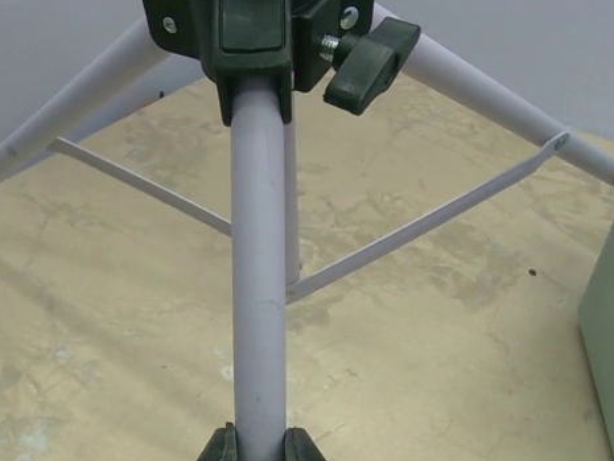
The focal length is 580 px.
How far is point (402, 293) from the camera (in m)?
0.408
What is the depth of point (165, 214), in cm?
46.4
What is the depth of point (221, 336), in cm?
38.0
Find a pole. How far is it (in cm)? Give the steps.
Location: (258, 124)
Endpoints: (233, 346), (284, 345)
Size in pixels = sqrt((284 - 233)**2 + (346 - 345)**2) = 51 px
Actual size ~ 1.2 cm
Distance from the camera = focal length * actual size / size in pixels = 580 * 1.2 / 51 = 13.6 cm
